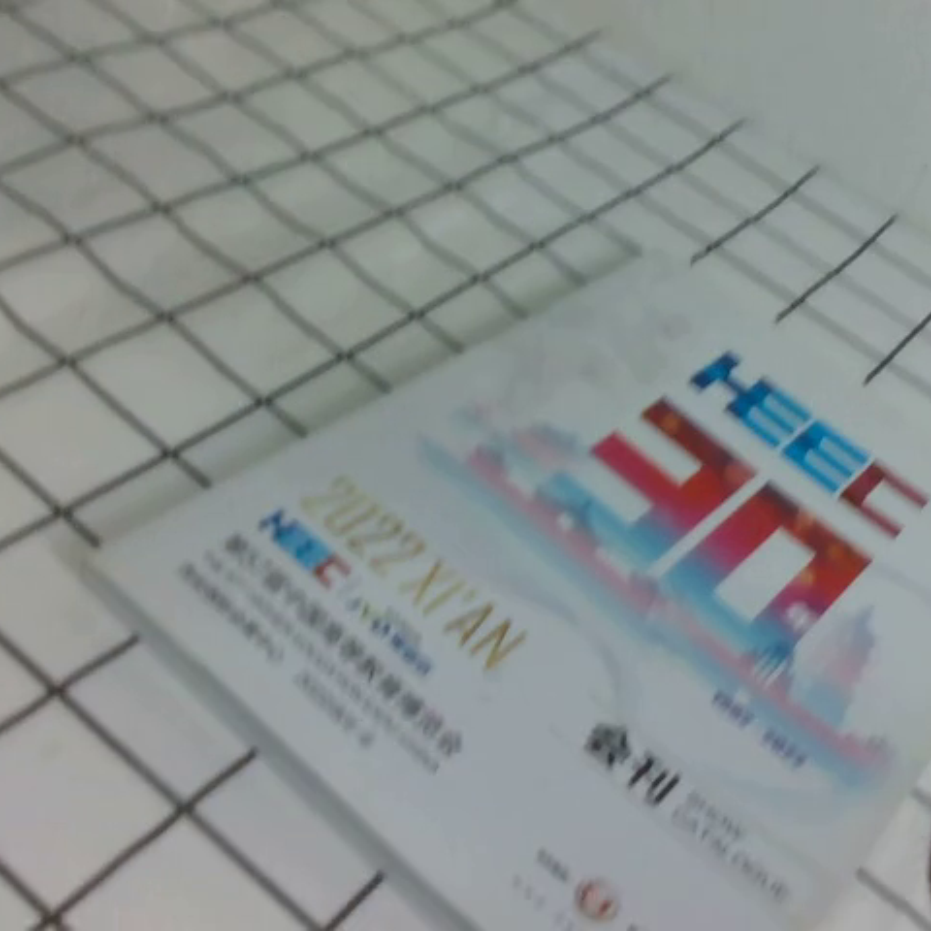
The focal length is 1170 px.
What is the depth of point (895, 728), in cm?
37.9
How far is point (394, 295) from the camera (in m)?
0.46
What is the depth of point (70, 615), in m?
0.33
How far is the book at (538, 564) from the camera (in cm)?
36.9
